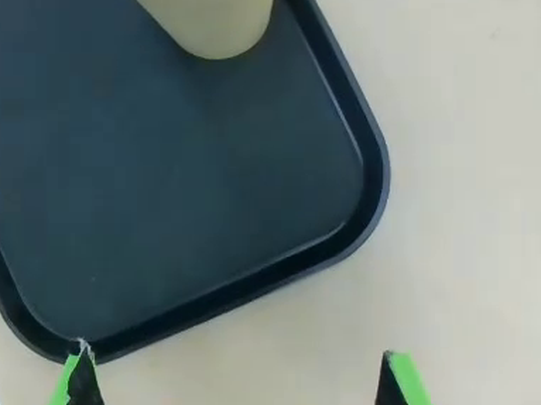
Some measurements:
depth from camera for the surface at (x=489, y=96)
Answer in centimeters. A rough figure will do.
roughly 31 centimeters

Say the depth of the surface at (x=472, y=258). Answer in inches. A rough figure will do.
roughly 12 inches

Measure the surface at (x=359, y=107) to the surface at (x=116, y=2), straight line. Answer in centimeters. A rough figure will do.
roughly 17 centimeters

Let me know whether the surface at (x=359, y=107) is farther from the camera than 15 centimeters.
yes

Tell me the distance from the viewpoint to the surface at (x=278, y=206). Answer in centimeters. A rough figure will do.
roughly 30 centimeters

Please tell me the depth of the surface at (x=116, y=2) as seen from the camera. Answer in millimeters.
roughly 302 millimeters

